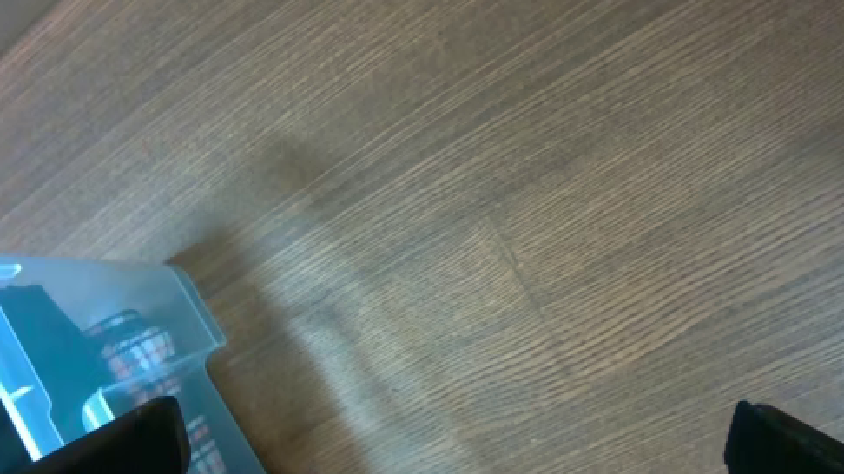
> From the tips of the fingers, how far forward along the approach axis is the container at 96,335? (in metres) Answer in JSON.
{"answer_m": 0.166}
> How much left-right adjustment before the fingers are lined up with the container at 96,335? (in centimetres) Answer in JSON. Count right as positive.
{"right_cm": -19.6}
